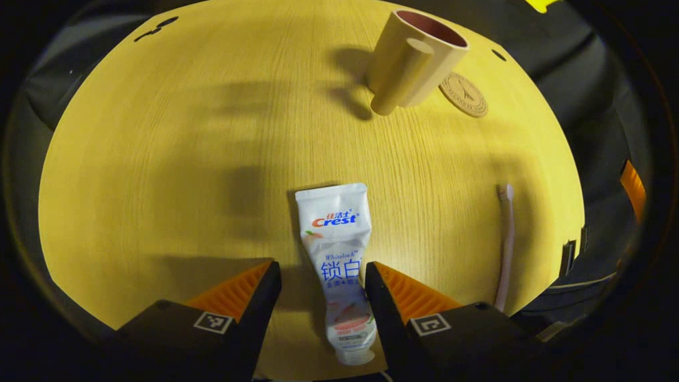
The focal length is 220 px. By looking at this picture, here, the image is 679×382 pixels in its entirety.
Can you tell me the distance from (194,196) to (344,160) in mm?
136

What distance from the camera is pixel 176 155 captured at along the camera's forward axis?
0.15 metres

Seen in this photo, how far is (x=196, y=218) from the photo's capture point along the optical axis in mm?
147

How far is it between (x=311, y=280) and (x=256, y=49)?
0.30 metres

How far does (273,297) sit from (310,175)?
0.367 ft

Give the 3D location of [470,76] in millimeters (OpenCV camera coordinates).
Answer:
(233, -218, 269)

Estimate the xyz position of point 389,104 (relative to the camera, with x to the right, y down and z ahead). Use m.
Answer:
(0.043, -0.082, 0.163)

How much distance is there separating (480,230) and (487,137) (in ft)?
0.47

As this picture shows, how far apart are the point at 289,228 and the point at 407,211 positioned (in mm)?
103

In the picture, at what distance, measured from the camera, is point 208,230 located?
146 mm

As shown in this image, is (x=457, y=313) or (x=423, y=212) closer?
(x=457, y=313)

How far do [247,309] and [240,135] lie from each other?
15.8 centimetres

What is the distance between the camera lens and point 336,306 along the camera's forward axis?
0.13 meters

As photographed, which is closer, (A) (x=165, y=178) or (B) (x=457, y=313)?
(B) (x=457, y=313)

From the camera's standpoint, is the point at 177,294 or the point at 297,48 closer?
the point at 177,294

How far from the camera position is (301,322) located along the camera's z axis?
0.14 m

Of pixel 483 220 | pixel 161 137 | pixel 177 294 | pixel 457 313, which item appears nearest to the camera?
pixel 457 313

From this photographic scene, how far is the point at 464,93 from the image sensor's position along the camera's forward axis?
9.49 inches

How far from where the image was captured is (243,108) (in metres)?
0.18

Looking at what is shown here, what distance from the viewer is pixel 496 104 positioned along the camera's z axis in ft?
0.86

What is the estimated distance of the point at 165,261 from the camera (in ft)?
0.43

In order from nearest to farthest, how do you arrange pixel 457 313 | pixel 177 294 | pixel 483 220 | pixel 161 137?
pixel 457 313, pixel 177 294, pixel 161 137, pixel 483 220

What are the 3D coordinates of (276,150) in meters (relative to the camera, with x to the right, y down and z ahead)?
(-0.054, -0.039, 0.175)
